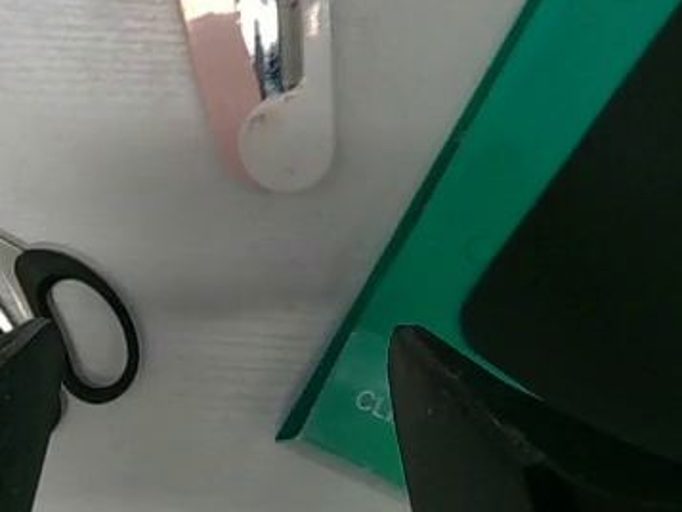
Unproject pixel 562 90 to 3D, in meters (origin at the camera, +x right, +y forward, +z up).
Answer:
(0.064, 0.225, 0.048)

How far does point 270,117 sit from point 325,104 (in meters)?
0.015

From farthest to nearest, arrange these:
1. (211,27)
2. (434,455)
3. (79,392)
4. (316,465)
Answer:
(316,465), (79,392), (211,27), (434,455)

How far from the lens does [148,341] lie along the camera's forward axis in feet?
0.734

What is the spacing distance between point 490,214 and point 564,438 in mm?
142

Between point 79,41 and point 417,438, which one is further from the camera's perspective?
point 79,41

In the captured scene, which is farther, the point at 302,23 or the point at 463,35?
the point at 463,35

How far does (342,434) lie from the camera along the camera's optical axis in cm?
22.7

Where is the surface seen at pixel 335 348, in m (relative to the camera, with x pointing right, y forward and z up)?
(-0.002, 0.228, -0.028)

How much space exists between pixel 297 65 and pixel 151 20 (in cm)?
4.7

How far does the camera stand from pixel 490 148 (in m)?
0.223

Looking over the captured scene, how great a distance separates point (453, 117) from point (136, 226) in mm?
101

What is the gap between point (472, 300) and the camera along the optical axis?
0.231m

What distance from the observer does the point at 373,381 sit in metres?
0.227

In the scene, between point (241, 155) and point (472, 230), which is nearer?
point (241, 155)

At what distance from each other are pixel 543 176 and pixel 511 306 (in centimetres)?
4.0

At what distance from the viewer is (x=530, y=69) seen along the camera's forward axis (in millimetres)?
222

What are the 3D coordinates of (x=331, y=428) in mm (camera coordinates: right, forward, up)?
(-3, 225, -52)

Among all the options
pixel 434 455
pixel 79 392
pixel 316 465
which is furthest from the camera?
pixel 316 465

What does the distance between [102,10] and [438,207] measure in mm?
112

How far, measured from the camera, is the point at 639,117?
0.764 ft

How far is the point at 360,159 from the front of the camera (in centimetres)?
22.7

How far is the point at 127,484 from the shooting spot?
0.758 ft
